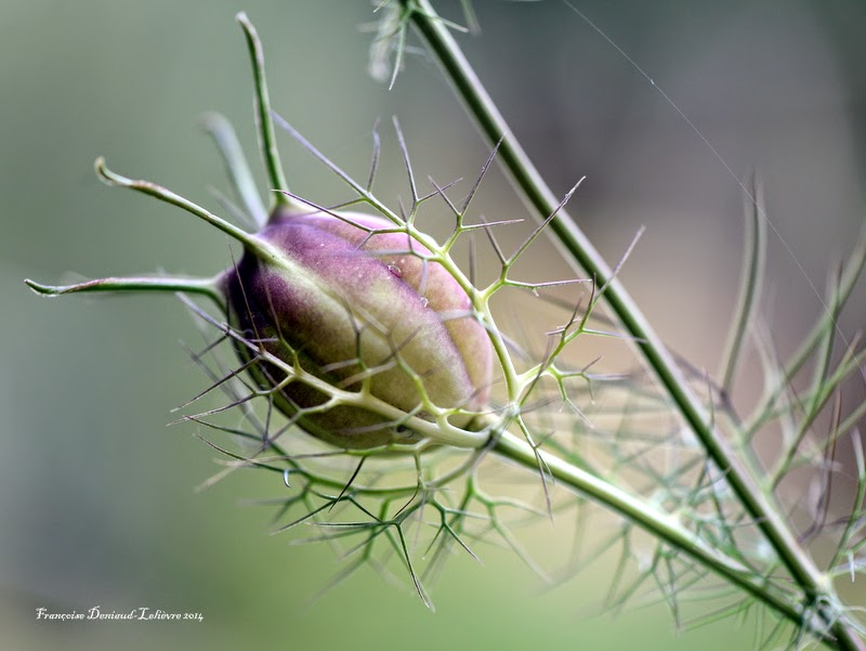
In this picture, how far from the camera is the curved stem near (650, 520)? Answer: Approximately 115mm
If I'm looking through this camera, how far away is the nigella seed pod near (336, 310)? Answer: Approximately 101mm
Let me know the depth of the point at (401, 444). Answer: Approximately 105mm
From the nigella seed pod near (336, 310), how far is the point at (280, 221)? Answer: Approximately 10mm
